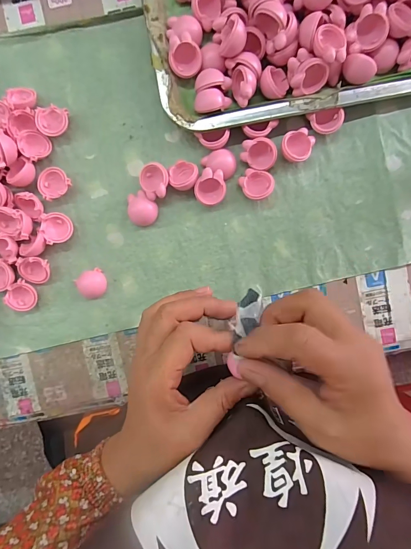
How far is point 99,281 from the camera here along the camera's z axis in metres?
0.34

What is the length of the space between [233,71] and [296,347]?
25.5 cm

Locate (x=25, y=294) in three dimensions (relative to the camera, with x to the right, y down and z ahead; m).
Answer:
(-0.182, 0.020, 0.339)

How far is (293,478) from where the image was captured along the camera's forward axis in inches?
8.29

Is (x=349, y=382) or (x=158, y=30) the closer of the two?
(x=349, y=382)

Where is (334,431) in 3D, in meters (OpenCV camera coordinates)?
(0.083, 0.101, 0.215)

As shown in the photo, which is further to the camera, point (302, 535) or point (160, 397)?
point (160, 397)

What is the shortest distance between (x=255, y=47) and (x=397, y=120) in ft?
0.50

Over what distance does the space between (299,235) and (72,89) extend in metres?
0.27

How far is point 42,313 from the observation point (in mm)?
347

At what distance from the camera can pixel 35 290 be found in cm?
33.9

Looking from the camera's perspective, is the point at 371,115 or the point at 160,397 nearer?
the point at 160,397

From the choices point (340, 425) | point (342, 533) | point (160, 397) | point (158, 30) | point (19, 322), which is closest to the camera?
point (342, 533)

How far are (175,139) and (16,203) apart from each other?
16.9 cm

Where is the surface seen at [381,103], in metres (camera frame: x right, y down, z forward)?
(0.166, -0.161, 0.316)

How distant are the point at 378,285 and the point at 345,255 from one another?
45 millimetres

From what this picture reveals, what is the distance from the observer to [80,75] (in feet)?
1.07

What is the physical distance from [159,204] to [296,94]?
161mm

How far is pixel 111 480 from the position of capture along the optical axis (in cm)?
26.1

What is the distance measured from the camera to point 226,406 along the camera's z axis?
25.5cm

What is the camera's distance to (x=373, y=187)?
0.33 metres

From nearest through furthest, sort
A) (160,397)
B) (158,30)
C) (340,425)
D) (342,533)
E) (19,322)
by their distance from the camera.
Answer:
(342,533) < (340,425) < (160,397) < (158,30) < (19,322)

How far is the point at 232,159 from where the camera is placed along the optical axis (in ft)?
1.05
